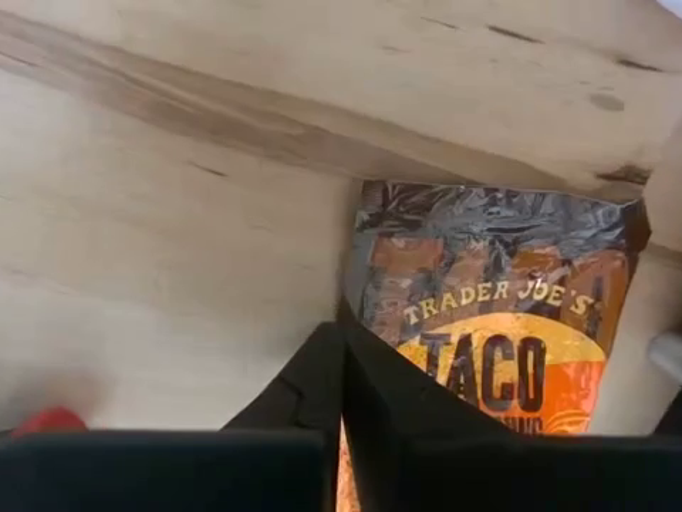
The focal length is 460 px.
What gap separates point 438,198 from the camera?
0.094 m

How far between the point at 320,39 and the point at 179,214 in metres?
0.039

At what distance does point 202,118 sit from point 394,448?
0.060 meters

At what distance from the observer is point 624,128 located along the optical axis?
0.105 m

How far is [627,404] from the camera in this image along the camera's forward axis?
13.8cm

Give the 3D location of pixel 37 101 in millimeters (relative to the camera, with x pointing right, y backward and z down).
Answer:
(-47, -68, -24)

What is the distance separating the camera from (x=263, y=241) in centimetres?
8.7

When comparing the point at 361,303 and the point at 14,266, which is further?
the point at 361,303

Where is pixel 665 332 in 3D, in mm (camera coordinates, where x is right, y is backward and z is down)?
(88, -132, 21)

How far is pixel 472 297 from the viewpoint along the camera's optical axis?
0.101 m

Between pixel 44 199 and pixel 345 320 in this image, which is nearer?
pixel 44 199

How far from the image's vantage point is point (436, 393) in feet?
0.232

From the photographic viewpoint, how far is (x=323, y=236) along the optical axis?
9.1 centimetres

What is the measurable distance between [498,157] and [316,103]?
1.59 inches

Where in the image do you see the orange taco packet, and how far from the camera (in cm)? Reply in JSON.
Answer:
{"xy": [520, 320], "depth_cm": 10.5}

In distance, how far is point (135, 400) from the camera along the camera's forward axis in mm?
90

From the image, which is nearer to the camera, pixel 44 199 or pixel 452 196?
pixel 44 199

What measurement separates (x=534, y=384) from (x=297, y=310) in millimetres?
58
